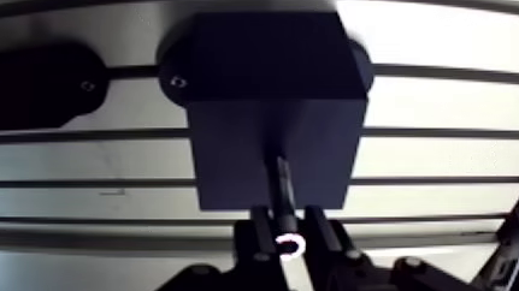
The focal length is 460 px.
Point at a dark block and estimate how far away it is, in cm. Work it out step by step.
Location: (270, 95)
Endpoints: (187, 111), (364, 109)
Size in pixels = √((364 - 187)² + (111 - 109)²) = 177 px
True size ≈ 7.2 cm
Distance from the camera = focal length × true size / size in pixels = 460 × 7.2 / 177 = 18.7 cm
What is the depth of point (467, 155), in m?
0.293
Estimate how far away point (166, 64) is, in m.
0.244
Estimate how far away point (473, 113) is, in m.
0.262
